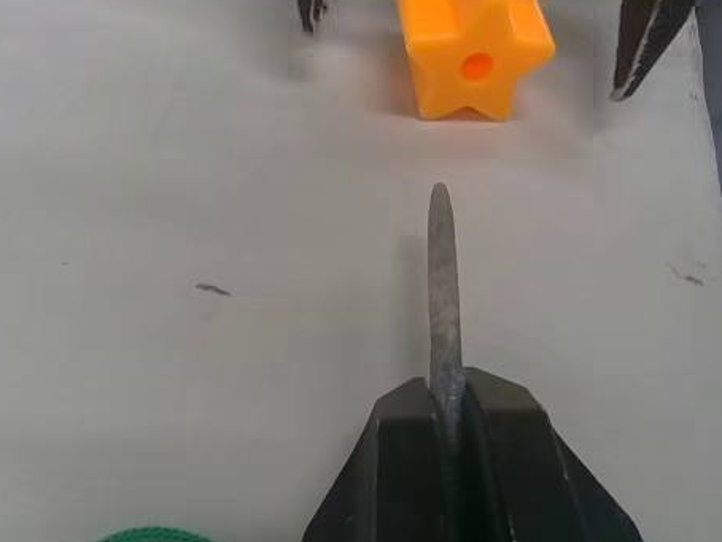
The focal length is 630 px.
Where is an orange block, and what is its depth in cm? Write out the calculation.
Pixel: (476, 30)
Edge pixels: (408, 50), (544, 23)
Apparent size = √((544 - 408)² + (50 - 23)²) = 139 px
True size ≈ 3.0 cm
Depth = focal length · true size / apparent size = 630 · 3.0 / 139 = 13.6 cm
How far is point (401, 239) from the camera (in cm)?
12.6
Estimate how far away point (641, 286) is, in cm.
12.9
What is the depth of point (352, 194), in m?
0.131
